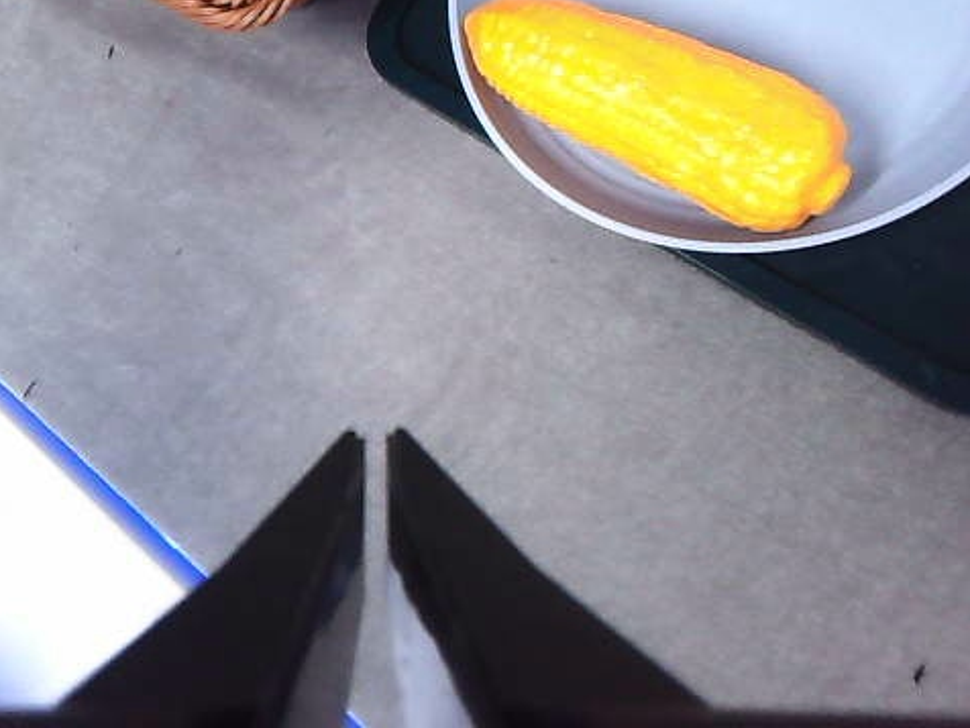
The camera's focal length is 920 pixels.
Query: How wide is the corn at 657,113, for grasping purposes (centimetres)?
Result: The width across the corn at 657,113 works out to 4.7 cm.
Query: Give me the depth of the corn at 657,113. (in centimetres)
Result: The corn at 657,113 appears at a camera distance of 29.2 cm.
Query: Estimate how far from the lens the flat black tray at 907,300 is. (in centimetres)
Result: Looking through the camera, the flat black tray at 907,300 is about 29.1 cm away.
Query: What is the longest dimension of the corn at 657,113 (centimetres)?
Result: The span of the corn at 657,113 along its longest direction is 13.6 cm.
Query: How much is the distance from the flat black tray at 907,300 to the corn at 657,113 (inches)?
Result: The distance from the flat black tray at 907,300 to the corn at 657,113 is 3.9 in.
